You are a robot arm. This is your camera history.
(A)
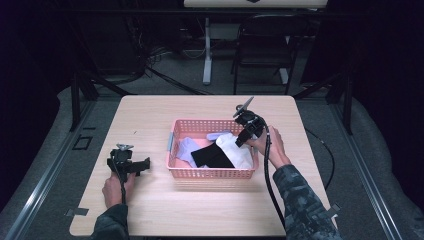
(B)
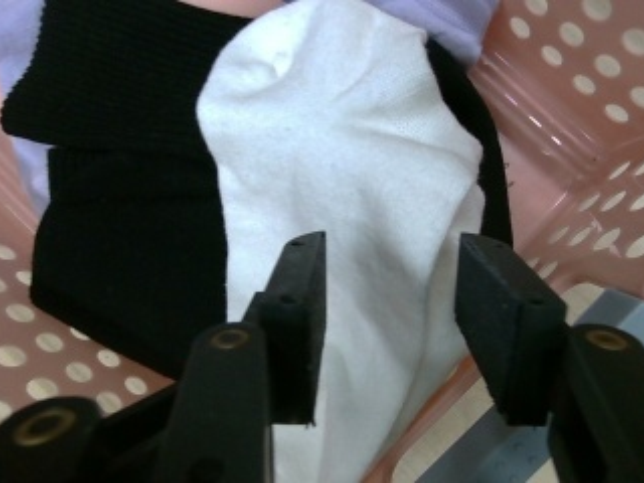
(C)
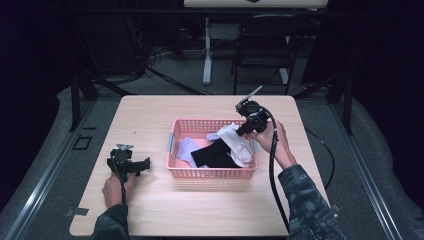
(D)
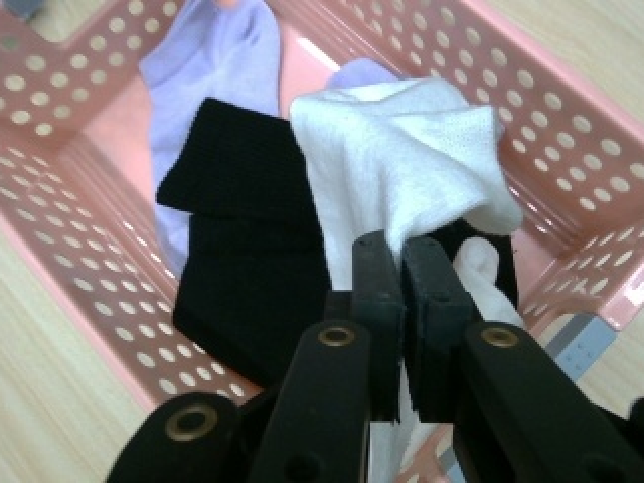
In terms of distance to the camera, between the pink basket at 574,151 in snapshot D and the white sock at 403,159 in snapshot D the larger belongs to the pink basket.
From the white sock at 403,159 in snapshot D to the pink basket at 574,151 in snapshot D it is 11.7 cm.
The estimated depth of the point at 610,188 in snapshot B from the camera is 13.9 cm.
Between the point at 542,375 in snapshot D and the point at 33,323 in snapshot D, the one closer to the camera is the point at 542,375 in snapshot D.
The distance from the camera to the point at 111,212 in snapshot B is 16.2 cm.
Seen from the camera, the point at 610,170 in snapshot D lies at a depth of 17.9 cm.
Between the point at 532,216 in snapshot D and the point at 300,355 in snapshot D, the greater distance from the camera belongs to the point at 532,216 in snapshot D.
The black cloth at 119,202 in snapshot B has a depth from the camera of 16.2 cm.
